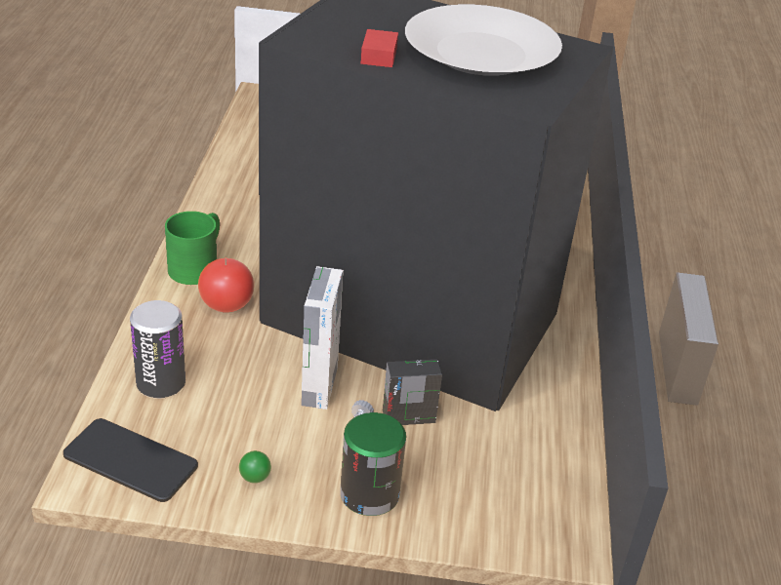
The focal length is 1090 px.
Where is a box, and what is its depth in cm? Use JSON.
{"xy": [321, 336], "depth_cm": 138.8}
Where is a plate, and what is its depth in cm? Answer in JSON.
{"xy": [483, 39], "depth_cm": 137.8}
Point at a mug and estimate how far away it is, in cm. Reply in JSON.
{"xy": [190, 251], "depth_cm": 161.9}
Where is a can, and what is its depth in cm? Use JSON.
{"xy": [372, 463], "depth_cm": 126.3}
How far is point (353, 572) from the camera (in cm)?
226.5
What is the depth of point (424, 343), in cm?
147.5
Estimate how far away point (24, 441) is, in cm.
249.0
